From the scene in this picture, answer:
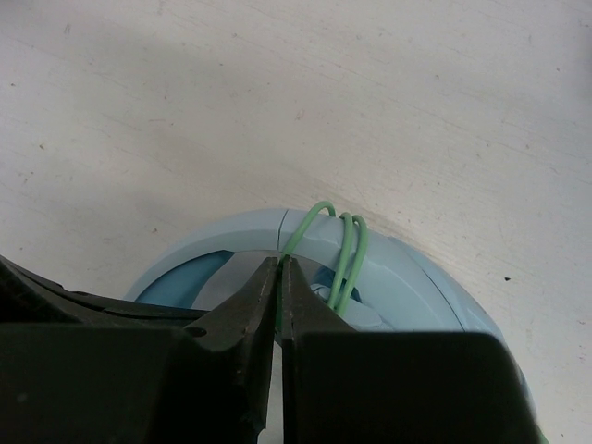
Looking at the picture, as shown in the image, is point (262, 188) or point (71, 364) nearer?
point (71, 364)

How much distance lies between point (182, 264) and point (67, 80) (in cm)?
17.1

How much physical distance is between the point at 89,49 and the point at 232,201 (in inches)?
5.60

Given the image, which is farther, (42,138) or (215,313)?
(42,138)

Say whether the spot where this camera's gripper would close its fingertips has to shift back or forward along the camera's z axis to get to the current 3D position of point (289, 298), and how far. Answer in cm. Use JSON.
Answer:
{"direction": "back", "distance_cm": 5.0}

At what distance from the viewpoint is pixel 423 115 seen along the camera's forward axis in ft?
0.76

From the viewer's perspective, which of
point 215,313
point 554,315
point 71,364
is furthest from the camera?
point 554,315

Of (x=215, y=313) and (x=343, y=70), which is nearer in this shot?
(x=215, y=313)

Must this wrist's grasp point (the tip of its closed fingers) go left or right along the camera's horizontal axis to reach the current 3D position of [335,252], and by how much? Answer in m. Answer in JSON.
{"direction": "right", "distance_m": 0.022}

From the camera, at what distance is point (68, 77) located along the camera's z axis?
239 millimetres

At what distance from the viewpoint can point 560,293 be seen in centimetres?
22.3

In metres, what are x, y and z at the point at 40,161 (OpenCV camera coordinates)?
(-0.169, -0.044, 0.236)

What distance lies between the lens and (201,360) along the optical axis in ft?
0.12

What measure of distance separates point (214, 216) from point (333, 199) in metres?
0.08

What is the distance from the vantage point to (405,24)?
236 mm

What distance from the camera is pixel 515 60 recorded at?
23.3 cm

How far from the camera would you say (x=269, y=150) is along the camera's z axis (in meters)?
0.23

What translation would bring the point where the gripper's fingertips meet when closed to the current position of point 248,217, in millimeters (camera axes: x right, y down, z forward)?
(-15, -21, 13)

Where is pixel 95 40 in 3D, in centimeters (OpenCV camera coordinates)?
(-13.5, -12.6, 24.0)

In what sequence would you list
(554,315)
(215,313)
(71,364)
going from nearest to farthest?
(71,364)
(215,313)
(554,315)

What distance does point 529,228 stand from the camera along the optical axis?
0.741ft

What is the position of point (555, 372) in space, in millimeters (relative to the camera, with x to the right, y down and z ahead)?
(159, 89, 220)

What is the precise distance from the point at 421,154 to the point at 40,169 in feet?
0.81

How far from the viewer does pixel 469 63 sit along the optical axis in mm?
233

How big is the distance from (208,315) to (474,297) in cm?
19.2

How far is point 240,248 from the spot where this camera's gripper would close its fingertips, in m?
0.02

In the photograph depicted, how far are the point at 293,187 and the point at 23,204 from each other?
17.7 cm
